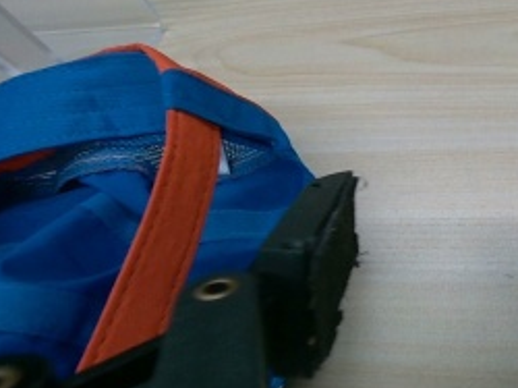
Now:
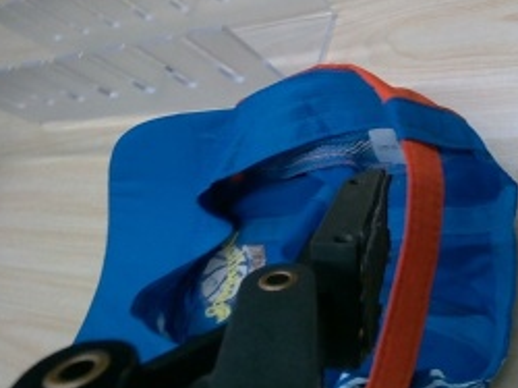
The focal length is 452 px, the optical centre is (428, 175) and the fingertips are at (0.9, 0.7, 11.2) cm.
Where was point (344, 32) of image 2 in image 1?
[172, 45]
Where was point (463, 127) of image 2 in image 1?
[266, 119]
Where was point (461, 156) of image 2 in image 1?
[257, 148]
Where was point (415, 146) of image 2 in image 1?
[186, 118]
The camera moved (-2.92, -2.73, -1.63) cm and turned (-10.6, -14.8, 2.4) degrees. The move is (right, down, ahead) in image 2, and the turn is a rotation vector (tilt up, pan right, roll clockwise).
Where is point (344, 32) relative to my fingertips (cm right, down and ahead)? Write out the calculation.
In image 1: (172, 45)
Lens distortion: small
Without the rotation = (172, 45) rotated by (10.6, 14.8, -2.4) degrees = (291, -24)
Shift in y = -24 - 32 = -56 px
Pixels from centre = -24 - 175 = -199 px
Depth = (focal length * move down - pixels from centre * move ahead) / shift = (452 * (-2.73) - (-199) * (-1.63)) / (-56) = (-1233.96 - 324.37) / (-56) = -1558.33 / (-56) = 27.8 cm
Right of the camera = (x - centre x) * depth / focal length = (344 - 428) * 27.8 / 452 = -5.2 cm
Down from the camera = (y - centre y) * depth / focal length = (32 - 175) * 27.8 / 452 = -8.8 cm
From the fingertips = (right, down, depth) - fingertips = (-5.2, -8.8, 27.8) - (0.9, 0.7, 11.2) = (-6.1, -9.5, 16.6) cm
Would closing now pinch that exact spot? no
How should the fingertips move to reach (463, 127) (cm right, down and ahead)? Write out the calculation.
In image 1: (266, 119)
Lens distortion: small
Without the rotation = (266, 119) rotated by (10.6, 14.8, -2.4) degrees = (382, 41)
Shift in y = 41 - 127 = -86 px
Pixels from centre = 41 - 175 = -134 px
Depth = (focal length * move down - pixels from centre * move ahead) / shift = (452 * (-2.73) - (-134) * (-1.63)) / (-86) = (-1233.96 - 218.42) / (-86) = -1452.38 / (-86) = 16.9 cm
Right of the camera = (x - centre x) * depth / focal length = (463 - 428) * 16.9 / 452 = 1.3 cm
Down from the camera = (y - centre y) * depth / focal length = (127 - 175) * 16.9 / 452 = -1.8 cm
From the fingertips = (right, down, depth) - fingertips = (1.3, -1.8, 16.9) - (0.9, 0.7, 11.2) = (0.4, -2.5, 5.7) cm
Would closing now pinch that exact spot? no
